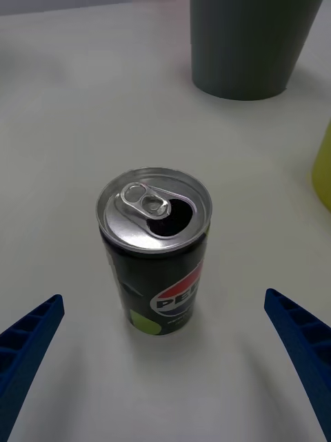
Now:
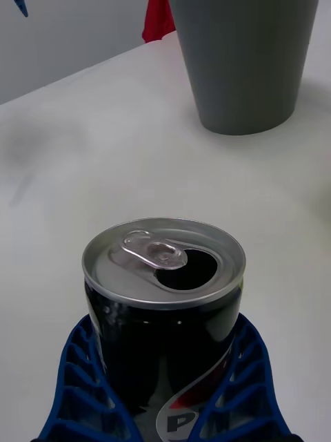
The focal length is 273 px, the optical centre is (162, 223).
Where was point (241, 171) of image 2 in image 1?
[227, 131]
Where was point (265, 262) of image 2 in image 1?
[240, 213]
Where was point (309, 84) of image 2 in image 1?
[304, 70]
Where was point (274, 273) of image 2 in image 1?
[249, 223]
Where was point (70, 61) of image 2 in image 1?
out of view
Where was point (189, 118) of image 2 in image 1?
[183, 76]
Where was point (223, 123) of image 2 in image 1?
[217, 84]
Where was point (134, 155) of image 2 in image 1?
[119, 98]
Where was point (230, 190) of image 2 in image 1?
[215, 146]
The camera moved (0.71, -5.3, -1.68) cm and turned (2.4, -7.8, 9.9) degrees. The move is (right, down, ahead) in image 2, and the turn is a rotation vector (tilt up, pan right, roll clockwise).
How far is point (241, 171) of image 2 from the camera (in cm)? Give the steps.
Match in image 1: (227, 131)
Lens distortion: small
Without the rotation = (227, 131) rotated by (-2.4, 7.8, -9.9) degrees = (250, 127)
Shift in y = 127 − 171 = -44 px
Pixels from centre = 127 − 223 = -96 px
Depth = (focal length × move down − pixels from centre × move ahead) ÷ shift = (273 × (-5.3) − (-96) × (-1.68)) ÷ (-44) = (-1446.9 − 161.28) ÷ (-44) = -1608.18 ÷ (-44) = 36.5 cm
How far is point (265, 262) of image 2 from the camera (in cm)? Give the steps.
Match in image 1: (240, 213)
Lens distortion: small
Without the rotation = (240, 213) rotated by (-2.4, 7.8, -9.9) degrees = (280, 207)
Shift in y = 207 − 262 = -55 px
Pixels from centre = 207 − 223 = -16 px
Depth = (focal length × move down − pixels from centre × move ahead) ÷ shift = (273 × (-5.3) − (-16) × (-1.68)) ÷ (-55) = (-1446.9 − 26.88) ÷ (-55) = -1473.78 ÷ (-55) = 26.8 cm
